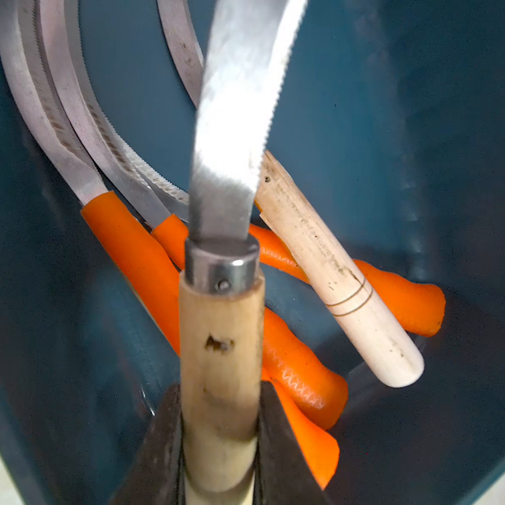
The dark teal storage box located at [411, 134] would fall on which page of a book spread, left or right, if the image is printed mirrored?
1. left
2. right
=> 1
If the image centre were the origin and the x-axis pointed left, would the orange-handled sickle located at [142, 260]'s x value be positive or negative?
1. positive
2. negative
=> 1
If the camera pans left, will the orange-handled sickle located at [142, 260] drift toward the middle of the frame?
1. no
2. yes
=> 2
